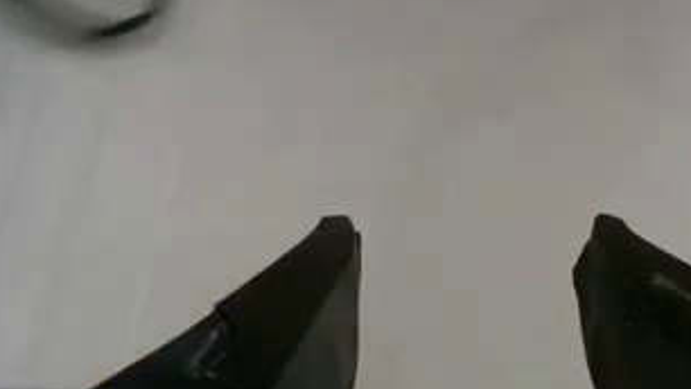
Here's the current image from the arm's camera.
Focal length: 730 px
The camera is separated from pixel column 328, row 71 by 30.4 cm.
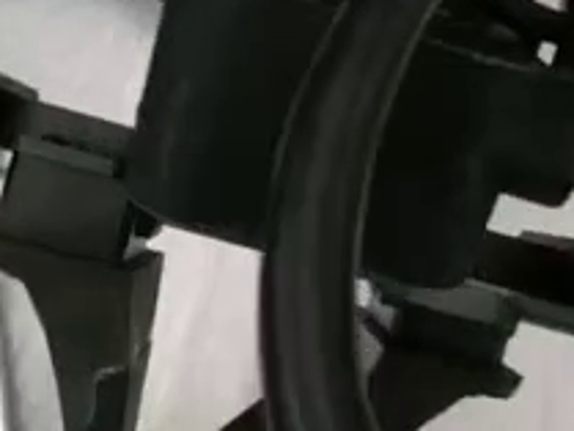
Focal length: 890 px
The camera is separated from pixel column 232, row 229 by 11.3 cm.
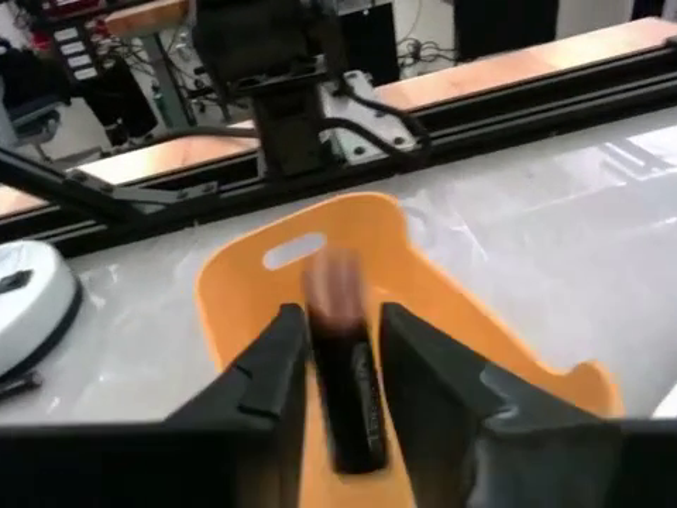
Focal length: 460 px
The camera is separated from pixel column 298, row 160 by 34.0 cm.
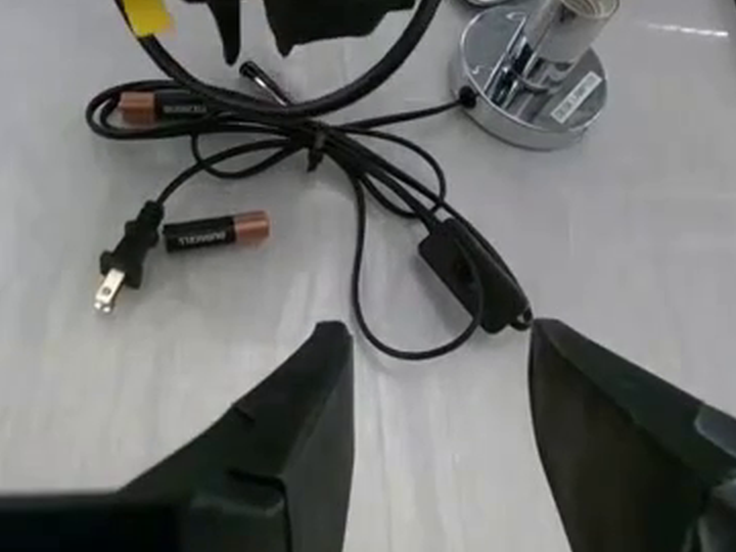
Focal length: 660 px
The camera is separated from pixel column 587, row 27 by 34.8 cm.
